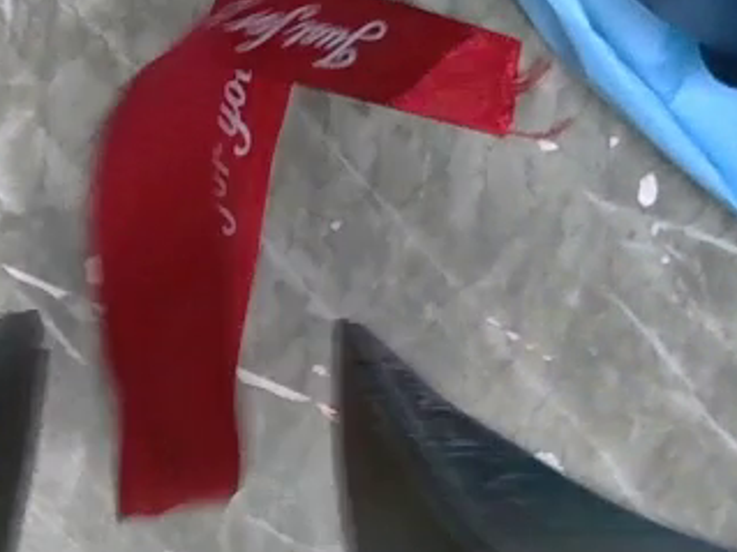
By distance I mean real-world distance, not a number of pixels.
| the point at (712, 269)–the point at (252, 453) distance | 12.9 centimeters |
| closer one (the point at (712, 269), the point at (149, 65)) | the point at (149, 65) |
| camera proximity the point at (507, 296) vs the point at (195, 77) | the point at (195, 77) |
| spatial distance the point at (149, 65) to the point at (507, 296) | 10.8 centimeters |
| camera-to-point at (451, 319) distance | 26.1 centimeters |
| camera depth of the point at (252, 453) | 25.2 centimeters |
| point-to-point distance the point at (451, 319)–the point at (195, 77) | 9.1 centimeters |
